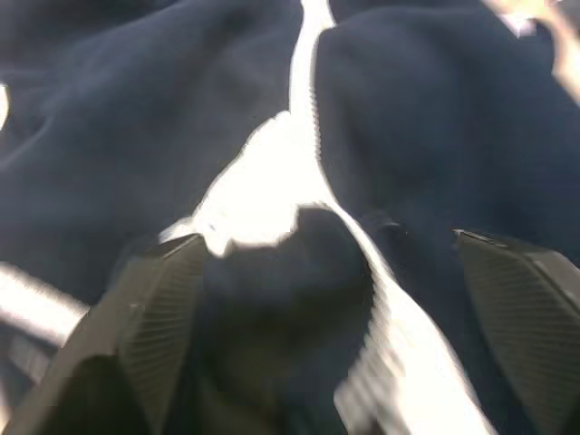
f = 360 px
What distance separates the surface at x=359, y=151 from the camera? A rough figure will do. I'd estimate 13 cm.
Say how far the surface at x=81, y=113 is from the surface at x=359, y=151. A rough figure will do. About 10 cm, straight-line.
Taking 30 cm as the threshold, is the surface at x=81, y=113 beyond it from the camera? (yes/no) No.
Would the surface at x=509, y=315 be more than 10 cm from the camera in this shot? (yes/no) No.
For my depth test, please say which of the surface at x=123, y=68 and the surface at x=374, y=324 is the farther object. Probably the surface at x=123, y=68.
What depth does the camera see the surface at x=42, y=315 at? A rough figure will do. That's 11 cm.
